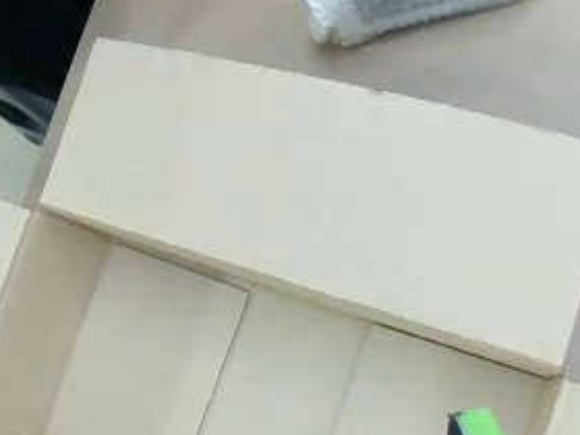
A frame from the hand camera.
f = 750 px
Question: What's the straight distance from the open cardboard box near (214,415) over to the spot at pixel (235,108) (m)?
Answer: 0.22

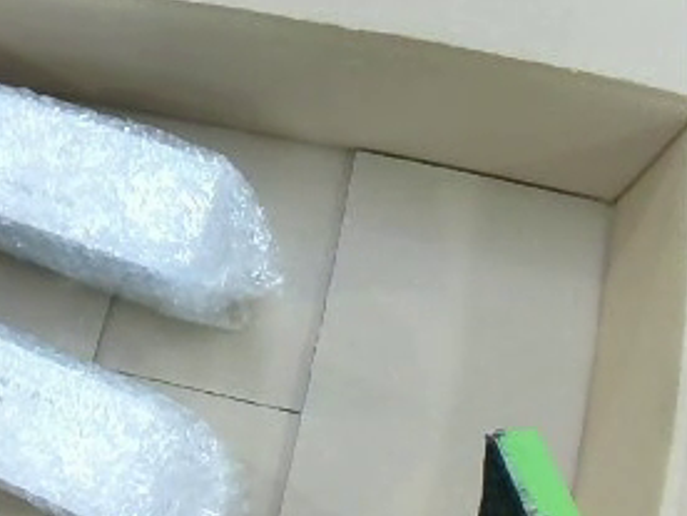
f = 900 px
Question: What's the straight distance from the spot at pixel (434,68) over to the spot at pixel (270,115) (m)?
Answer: 0.09

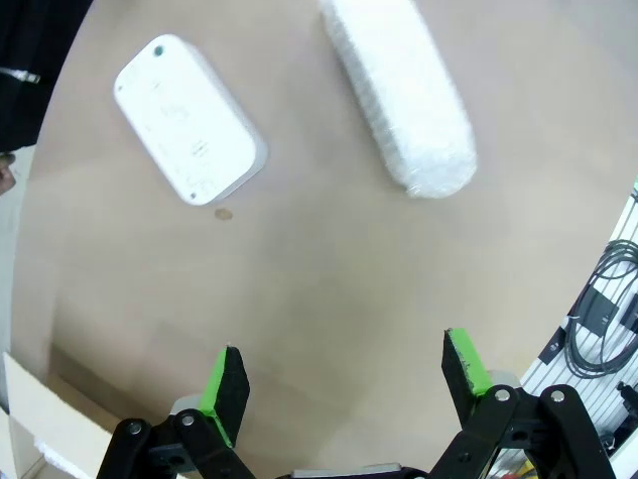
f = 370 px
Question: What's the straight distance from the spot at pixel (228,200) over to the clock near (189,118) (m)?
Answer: 0.08

